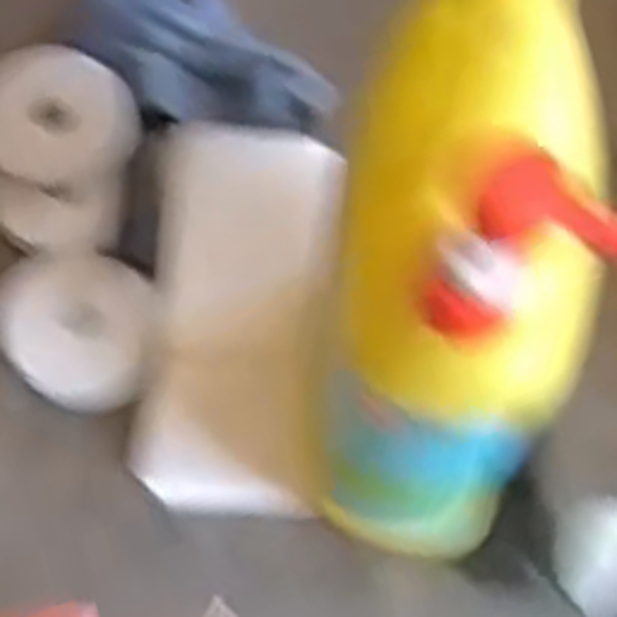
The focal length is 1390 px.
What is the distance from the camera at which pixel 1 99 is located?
2.000 ft

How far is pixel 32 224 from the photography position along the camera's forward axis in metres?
0.60

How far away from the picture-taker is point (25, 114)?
0.61 m

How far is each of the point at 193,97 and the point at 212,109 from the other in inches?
0.43

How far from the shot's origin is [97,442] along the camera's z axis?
0.57 meters

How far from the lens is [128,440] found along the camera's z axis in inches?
22.37

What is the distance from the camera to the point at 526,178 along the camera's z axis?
0.35 meters

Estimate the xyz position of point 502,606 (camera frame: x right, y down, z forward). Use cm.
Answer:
(7.4, 11.4, 55.3)

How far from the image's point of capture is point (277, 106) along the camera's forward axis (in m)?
0.64

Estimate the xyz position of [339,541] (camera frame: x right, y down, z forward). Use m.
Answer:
(0.012, 0.091, 0.558)

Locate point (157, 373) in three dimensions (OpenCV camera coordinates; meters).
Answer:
(-0.063, 0.027, 0.581)

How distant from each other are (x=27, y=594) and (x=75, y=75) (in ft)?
0.74

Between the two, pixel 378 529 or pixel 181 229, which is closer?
pixel 378 529

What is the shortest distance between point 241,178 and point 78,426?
0.13m

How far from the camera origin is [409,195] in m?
0.42

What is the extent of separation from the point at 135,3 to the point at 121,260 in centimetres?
12.5

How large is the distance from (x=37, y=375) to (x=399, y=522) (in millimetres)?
162

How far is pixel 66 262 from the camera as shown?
593 mm

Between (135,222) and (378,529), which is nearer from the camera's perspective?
(378,529)

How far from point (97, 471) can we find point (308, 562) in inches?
3.59
